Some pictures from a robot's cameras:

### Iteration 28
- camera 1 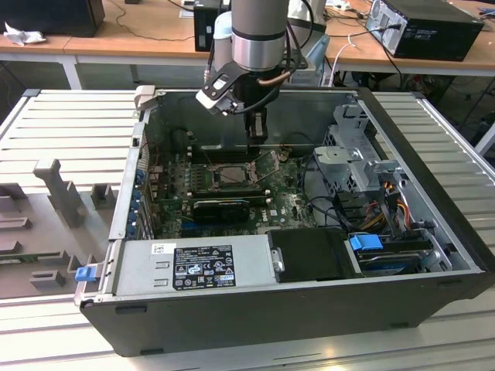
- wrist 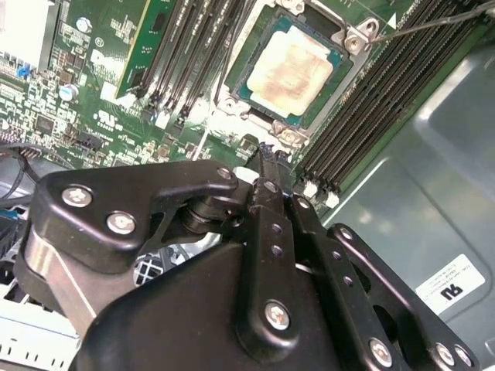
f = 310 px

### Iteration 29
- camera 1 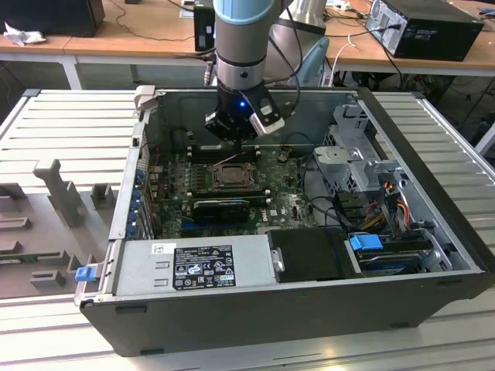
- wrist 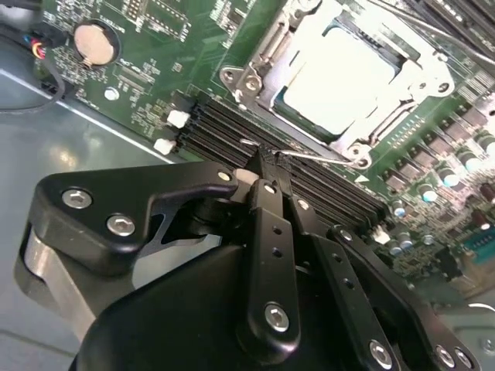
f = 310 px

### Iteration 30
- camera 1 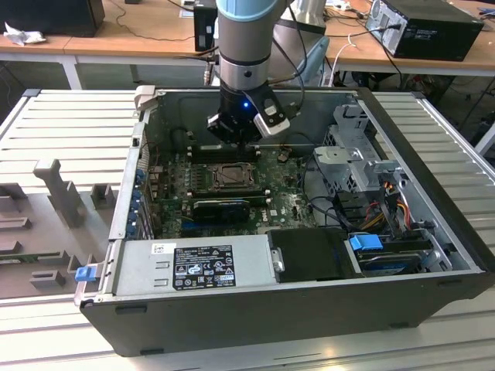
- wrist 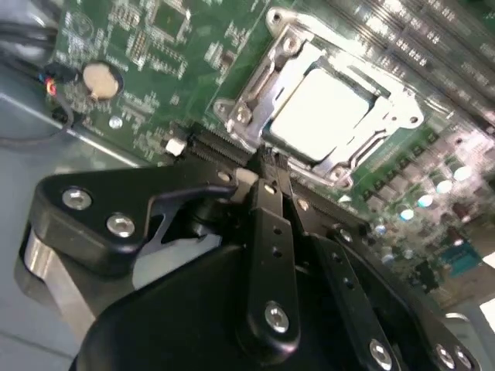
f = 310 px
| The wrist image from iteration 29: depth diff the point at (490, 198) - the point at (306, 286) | 9 centimeters |
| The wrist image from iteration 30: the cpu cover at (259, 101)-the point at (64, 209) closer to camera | the point at (64, 209) |
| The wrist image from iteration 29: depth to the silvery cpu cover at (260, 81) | 16 centimeters |
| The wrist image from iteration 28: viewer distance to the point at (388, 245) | 19 centimeters |
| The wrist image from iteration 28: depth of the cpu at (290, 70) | 19 centimeters |
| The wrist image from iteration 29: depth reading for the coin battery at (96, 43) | 15 centimeters |
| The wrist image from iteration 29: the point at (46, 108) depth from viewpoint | 16 centimeters |
